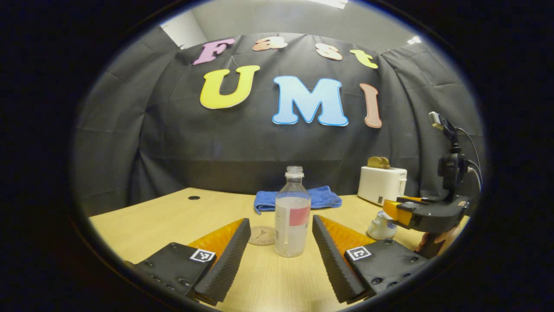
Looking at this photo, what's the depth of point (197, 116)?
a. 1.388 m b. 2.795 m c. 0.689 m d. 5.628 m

c. 0.689 m

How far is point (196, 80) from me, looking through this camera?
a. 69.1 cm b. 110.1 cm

a. 69.1 cm

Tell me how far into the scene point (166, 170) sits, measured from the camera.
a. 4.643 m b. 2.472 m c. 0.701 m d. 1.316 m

c. 0.701 m

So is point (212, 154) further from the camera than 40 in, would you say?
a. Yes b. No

b. No

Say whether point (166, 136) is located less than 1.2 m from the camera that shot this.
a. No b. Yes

b. Yes

